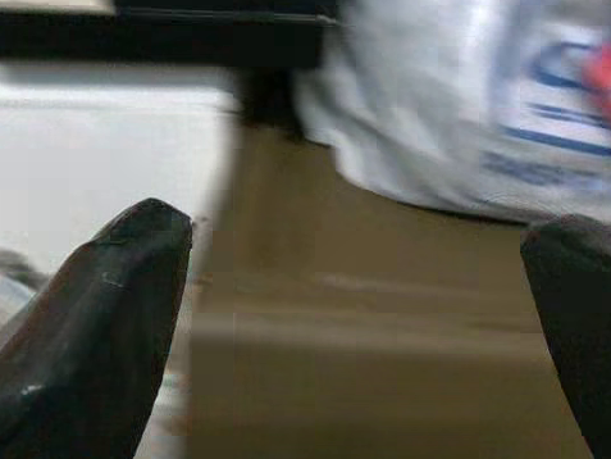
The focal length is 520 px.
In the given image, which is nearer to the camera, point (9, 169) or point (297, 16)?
point (297, 16)

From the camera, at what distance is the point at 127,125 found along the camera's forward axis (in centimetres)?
34.9

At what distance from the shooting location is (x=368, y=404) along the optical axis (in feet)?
0.72

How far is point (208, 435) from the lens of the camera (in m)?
0.22

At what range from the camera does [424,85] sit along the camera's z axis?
0.952 ft

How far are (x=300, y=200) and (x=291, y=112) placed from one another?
11.2 centimetres

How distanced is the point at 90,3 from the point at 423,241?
235 millimetres

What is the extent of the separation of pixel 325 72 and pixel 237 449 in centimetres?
25.1

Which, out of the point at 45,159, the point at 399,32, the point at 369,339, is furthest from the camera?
the point at 45,159

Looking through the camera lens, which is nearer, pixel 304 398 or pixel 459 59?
pixel 304 398

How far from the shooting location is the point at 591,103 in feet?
0.93

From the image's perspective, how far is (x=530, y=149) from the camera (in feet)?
0.94

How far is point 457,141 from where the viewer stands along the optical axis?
0.954ft

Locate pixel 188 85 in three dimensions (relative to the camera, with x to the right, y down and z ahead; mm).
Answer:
(-76, -94, 334)

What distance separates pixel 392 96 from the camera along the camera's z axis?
0.31 metres

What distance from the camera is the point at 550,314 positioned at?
0.302ft

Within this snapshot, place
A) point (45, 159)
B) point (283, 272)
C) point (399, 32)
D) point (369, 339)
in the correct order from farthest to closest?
point (45, 159) → point (399, 32) → point (283, 272) → point (369, 339)

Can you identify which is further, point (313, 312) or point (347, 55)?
point (347, 55)

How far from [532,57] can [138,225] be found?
271 mm

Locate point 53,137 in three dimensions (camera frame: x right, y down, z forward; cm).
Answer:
(-17.3, -6.3, 35.3)

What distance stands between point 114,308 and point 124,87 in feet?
0.99

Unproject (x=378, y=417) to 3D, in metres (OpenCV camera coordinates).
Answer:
(0.031, 0.079, 0.222)

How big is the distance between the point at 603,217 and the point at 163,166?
0.955 feet
